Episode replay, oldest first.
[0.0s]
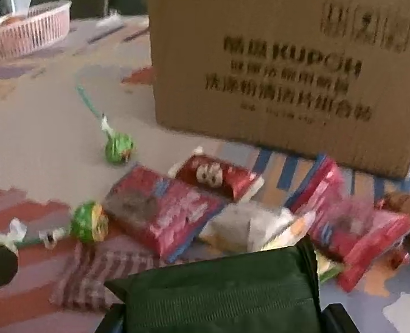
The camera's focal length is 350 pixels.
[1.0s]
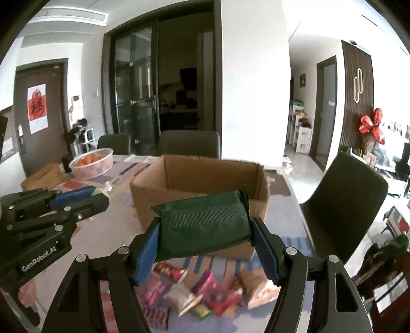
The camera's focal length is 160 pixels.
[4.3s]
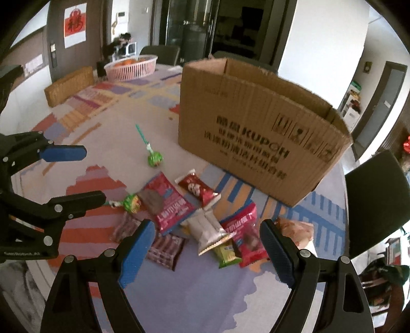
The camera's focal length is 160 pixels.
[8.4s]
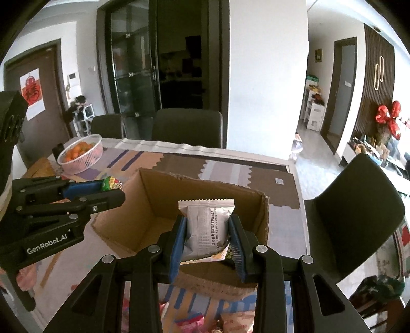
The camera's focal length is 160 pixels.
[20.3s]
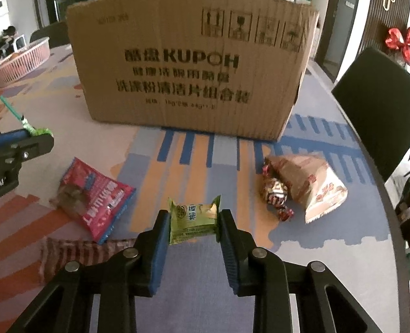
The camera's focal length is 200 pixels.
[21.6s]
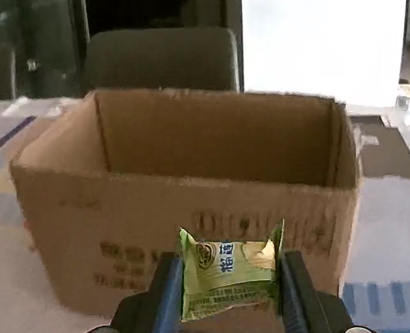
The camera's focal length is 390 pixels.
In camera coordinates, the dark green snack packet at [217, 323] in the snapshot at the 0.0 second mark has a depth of 0.099 metres.
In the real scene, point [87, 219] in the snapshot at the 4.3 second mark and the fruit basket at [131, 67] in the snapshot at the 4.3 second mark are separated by 0.584 metres, point to point.
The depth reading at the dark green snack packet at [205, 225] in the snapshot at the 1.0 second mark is 0.105 metres.
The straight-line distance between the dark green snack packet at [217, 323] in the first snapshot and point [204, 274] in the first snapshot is 0.017 metres.
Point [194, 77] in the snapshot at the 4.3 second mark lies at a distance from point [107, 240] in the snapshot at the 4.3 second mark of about 0.241 metres.
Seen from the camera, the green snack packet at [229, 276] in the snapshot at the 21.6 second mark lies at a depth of 0.115 metres.
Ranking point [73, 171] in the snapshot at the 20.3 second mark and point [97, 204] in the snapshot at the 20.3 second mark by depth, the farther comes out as point [73, 171] in the snapshot at the 20.3 second mark.
